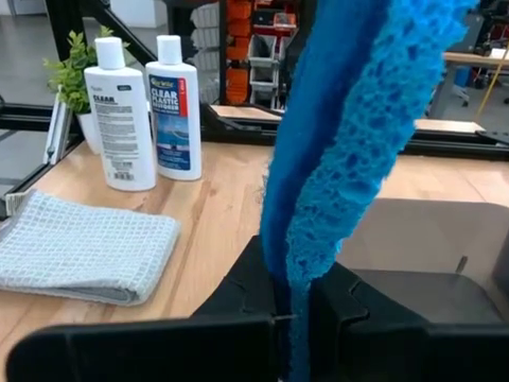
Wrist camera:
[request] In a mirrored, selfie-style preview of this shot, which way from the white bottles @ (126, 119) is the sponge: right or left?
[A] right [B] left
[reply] [B] left
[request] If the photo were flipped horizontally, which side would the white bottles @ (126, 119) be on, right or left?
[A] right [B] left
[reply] [A] right
